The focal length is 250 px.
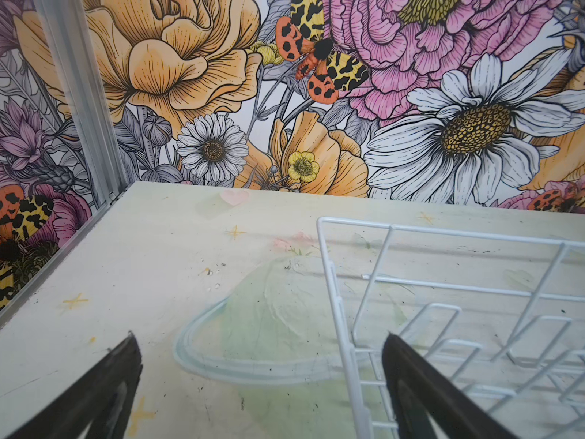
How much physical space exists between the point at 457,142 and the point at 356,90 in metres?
0.206

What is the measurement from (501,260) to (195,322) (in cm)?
42.3

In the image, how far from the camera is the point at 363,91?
40.3 cm

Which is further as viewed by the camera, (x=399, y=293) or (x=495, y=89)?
(x=495, y=89)

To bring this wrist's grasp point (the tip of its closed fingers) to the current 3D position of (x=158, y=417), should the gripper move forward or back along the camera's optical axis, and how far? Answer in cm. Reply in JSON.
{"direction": "forward", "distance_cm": 8.3}

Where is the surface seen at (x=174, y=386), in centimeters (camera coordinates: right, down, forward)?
(-9.7, 12.8, 19.5)

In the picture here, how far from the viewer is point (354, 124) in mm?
430

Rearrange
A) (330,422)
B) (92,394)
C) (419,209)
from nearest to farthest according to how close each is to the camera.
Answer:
1. (92,394)
2. (330,422)
3. (419,209)

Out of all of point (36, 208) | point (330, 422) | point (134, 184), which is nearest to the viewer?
point (330, 422)

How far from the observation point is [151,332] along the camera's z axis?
0.224m

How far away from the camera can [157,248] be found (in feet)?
1.001

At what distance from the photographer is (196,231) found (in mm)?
343

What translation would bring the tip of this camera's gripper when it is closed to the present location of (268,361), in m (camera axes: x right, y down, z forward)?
(-0.011, 0.071, 0.130)

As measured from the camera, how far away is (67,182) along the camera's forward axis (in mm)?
338

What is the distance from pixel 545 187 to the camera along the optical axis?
53.2cm

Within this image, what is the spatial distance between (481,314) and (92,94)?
591 millimetres

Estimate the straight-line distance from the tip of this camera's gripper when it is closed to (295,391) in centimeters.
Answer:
14.5

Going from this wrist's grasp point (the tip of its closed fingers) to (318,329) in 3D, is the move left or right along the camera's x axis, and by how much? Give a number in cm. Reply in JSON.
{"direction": "right", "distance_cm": 3.7}

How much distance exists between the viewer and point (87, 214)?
387mm

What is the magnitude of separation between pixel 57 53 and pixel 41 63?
0.030 metres

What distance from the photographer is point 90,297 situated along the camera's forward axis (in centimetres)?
23.9

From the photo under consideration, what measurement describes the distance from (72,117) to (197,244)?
0.273m

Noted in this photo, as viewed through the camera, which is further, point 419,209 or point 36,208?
point 419,209

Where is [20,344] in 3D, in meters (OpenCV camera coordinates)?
(-0.242, 0.105, 0.193)

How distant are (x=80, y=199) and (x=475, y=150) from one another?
0.685m

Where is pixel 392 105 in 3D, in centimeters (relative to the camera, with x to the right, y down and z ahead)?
(15.8, -17.5, 41.9)
